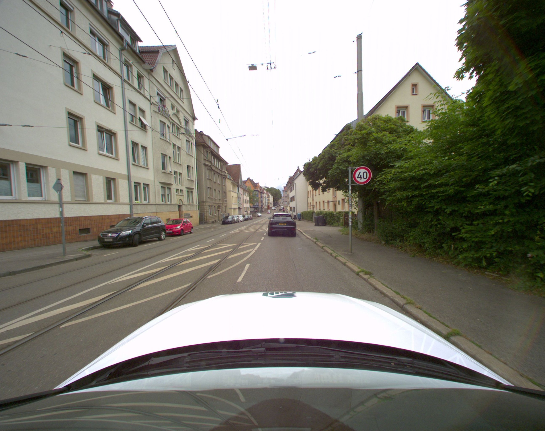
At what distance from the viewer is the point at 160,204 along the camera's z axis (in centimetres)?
2055

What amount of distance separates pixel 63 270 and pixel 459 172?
1098 centimetres

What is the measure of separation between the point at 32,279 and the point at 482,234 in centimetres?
1098

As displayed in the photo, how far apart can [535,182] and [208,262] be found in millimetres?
7369

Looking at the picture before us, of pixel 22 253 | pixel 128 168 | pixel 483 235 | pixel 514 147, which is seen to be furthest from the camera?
pixel 128 168

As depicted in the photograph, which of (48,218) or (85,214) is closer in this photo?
(48,218)

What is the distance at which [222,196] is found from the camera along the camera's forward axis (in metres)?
45.9

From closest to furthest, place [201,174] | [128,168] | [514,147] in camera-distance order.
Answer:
1. [514,147]
2. [128,168]
3. [201,174]

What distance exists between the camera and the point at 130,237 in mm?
10715

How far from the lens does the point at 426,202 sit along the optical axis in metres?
5.39

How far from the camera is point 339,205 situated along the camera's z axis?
24692mm

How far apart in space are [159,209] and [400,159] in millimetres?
20660

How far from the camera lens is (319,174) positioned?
11332mm

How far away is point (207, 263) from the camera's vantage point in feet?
21.5

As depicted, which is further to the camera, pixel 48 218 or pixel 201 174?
pixel 201 174

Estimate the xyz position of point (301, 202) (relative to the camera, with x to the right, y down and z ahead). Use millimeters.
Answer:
(6167, -2908, 50144)

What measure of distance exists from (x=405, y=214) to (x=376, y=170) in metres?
2.03

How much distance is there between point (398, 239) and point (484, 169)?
3575 millimetres

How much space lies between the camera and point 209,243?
1107 centimetres

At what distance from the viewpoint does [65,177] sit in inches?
447

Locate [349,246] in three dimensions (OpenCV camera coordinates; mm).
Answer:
(3006, 1304, 8319)

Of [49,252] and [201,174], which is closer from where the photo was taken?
[49,252]

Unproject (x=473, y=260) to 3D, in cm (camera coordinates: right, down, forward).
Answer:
(437, 101, 452)
